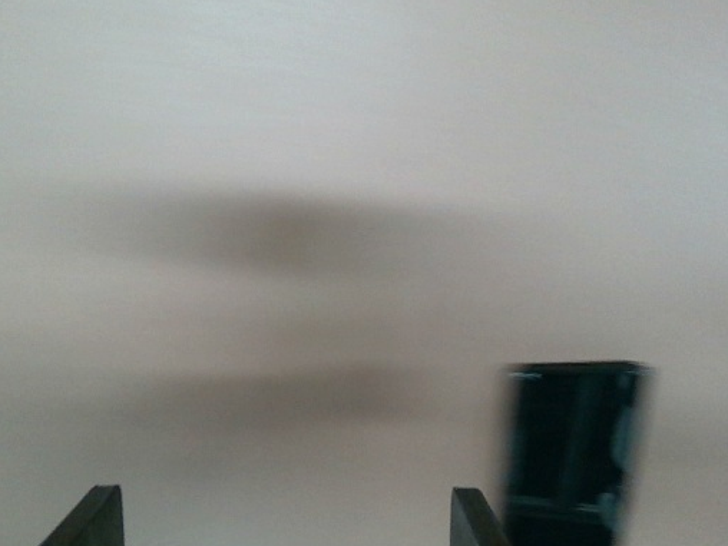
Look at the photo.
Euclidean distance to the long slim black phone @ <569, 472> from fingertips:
160 millimeters.
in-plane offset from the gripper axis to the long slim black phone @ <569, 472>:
Right 126 millimeters, then down 32 millimeters.
